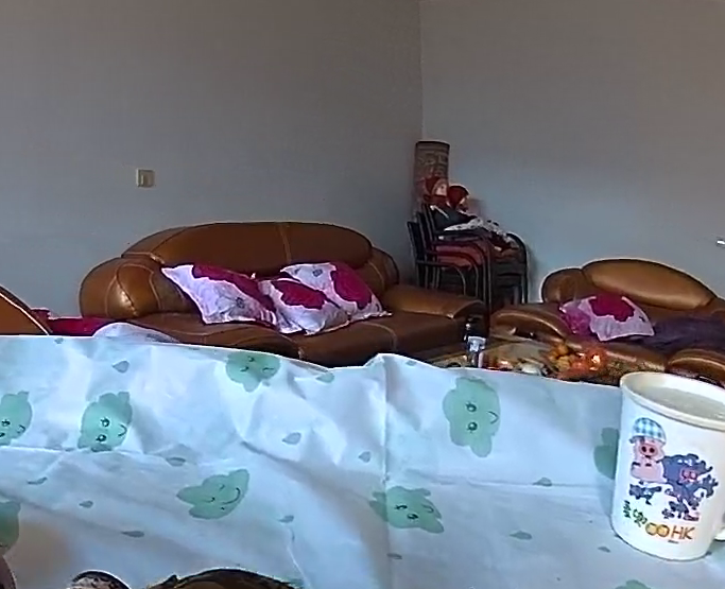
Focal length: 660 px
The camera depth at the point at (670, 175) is 4.02 metres.
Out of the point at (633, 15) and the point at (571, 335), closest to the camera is the point at (571, 335).
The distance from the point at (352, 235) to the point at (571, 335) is 1.43 metres.
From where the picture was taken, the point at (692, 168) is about 3.93 metres away.
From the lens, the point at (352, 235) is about 4.03 metres away.
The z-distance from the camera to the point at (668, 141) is 4.02 metres.
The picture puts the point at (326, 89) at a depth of 4.13 metres.
